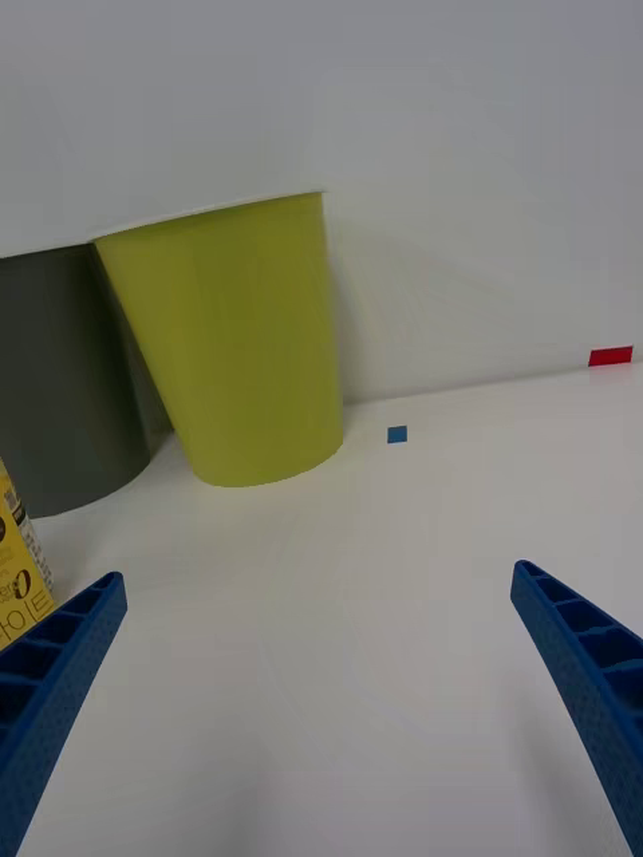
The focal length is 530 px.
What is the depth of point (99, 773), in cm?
23.4
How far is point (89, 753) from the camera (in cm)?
24.5
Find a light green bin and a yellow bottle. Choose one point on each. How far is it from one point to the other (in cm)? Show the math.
Light green bin: pixel (236, 340), depth ≈ 41.2 cm
Yellow bottle: pixel (22, 549), depth ≈ 32.3 cm
Offset in the image plane ≈ 18.7 cm
Depth offset = 41.2 - 32.3 = 8.9 cm
Distance = √(offset in the image plane² + depth offset²) = √(18.7² + 8.9²) = 20.7 cm
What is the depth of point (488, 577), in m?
0.303
